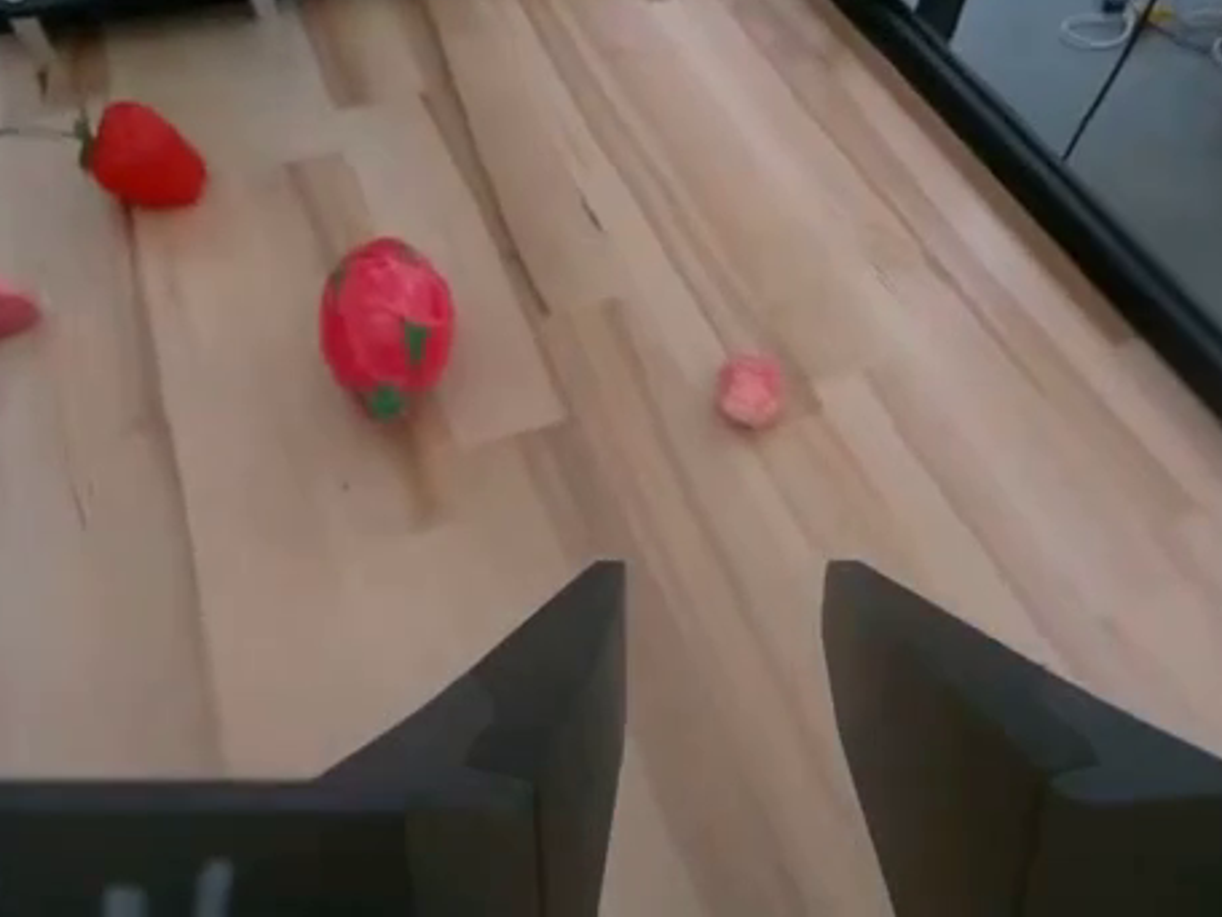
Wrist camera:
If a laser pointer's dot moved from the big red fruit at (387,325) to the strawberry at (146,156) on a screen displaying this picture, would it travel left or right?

left

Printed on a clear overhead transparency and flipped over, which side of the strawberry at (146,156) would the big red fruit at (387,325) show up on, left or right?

left

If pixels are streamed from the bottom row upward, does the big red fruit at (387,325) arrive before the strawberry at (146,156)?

yes

